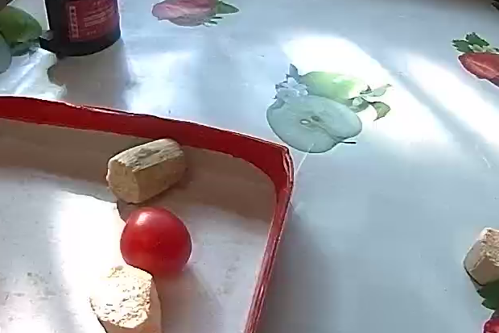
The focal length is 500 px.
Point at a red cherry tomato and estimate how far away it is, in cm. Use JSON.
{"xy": [154, 236], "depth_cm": 20.9}
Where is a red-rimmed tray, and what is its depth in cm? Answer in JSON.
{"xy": [11, 178], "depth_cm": 24.8}
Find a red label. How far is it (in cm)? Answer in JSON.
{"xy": [92, 18], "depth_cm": 31.6}
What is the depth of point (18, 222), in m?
0.231
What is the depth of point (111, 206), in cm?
24.8
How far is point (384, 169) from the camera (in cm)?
29.7
